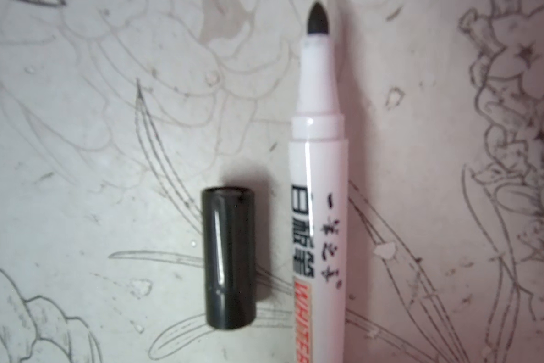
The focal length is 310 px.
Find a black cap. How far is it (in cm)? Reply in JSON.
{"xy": [229, 258], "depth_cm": 8.0}
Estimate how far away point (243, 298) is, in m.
0.082
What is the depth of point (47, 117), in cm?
8.5
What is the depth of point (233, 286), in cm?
8.1
